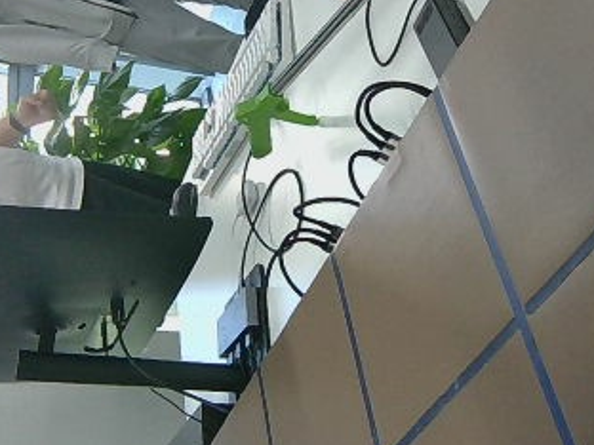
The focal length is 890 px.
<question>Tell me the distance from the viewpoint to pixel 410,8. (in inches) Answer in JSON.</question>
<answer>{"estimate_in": 38.2}</answer>
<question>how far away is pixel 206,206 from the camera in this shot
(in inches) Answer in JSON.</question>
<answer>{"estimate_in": 64.2}</answer>
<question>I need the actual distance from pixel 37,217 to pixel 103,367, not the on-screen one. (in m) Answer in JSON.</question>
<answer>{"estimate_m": 0.300}</answer>
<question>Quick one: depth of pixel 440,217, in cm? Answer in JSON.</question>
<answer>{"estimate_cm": 74.2}</answer>
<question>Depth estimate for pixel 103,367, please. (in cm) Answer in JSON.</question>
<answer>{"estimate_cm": 127.4}</answer>
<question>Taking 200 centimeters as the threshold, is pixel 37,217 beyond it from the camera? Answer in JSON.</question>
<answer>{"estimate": false}</answer>
